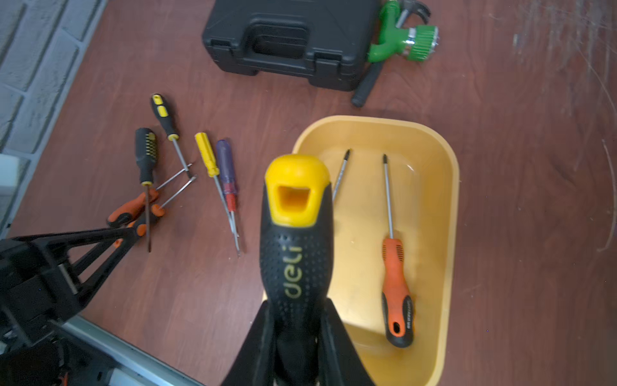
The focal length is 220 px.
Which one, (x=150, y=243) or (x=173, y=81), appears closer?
(x=150, y=243)

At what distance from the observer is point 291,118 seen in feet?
1.08

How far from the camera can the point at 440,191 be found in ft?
0.75

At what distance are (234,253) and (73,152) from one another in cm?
37.9

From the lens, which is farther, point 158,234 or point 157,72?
point 157,72

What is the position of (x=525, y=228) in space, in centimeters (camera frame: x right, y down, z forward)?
(26.0, 4.1, 24.7)

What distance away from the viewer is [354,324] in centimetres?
25.4

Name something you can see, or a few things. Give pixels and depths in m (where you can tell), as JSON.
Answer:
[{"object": "black-and-yellow screwdriver", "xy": [296, 254]}, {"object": "orange-handled screwdriver", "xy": [396, 290], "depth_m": 0.232}, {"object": "hammer", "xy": [367, 80], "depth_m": 0.307}]

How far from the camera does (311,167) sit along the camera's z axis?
66 mm

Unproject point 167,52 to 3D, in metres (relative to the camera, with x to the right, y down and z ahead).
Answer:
(-0.253, -0.247, 0.415)

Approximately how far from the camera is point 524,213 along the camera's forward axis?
250mm

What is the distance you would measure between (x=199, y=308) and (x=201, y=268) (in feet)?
0.16

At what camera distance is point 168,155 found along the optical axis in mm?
364

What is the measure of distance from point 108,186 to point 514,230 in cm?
59.3

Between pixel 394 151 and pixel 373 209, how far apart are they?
0.07 metres

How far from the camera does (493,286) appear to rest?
0.792 feet

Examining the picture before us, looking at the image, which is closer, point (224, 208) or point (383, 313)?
point (383, 313)

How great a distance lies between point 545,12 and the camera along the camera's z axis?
0.962 feet
